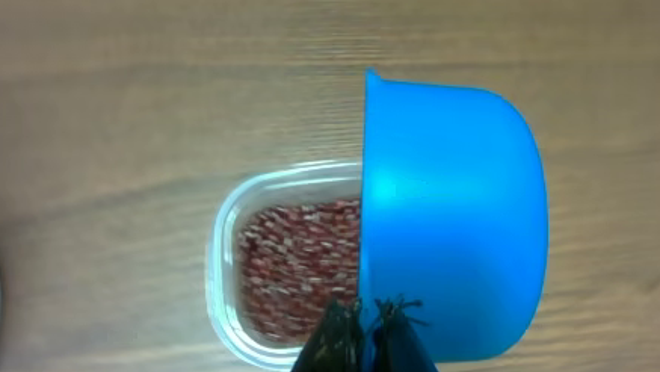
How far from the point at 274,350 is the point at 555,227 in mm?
237

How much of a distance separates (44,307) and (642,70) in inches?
20.53

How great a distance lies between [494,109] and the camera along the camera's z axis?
11.1 centimetres

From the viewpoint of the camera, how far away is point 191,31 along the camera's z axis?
1.364ft

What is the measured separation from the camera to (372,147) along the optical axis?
0.341 ft

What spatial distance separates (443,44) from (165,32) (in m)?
0.238

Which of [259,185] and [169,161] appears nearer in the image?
[259,185]

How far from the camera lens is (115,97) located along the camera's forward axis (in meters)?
0.395

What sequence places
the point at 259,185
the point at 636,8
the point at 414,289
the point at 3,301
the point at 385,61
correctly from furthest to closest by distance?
1. the point at 636,8
2. the point at 385,61
3. the point at 3,301
4. the point at 259,185
5. the point at 414,289

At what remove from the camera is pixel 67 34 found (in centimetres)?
41.0

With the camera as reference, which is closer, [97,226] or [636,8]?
[97,226]

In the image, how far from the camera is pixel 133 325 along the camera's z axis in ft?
1.141

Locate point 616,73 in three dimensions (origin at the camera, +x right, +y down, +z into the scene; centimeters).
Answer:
(26.5, -10.3, 42.2)

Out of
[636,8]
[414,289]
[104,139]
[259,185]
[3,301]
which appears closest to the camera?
[414,289]

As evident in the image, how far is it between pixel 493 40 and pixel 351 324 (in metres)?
0.404

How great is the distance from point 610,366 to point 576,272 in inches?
2.73

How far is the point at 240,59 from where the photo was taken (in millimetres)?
410

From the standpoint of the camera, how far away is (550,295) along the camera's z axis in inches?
14.23

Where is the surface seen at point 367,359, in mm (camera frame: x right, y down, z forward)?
(6, 28, 83)

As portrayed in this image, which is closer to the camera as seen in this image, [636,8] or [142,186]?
[142,186]

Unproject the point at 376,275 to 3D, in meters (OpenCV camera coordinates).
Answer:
(0.011, 0.020, 0.109)

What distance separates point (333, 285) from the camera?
33.1 cm

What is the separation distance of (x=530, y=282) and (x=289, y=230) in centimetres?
23.9
